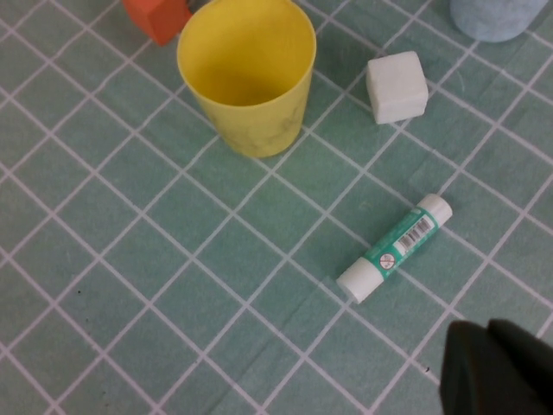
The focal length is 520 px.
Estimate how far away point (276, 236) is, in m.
0.346
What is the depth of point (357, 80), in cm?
38.2
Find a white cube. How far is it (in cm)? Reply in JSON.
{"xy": [396, 84], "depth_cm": 34.6}
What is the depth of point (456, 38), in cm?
38.8
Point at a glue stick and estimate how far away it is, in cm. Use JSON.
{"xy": [369, 271], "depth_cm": 31.3}
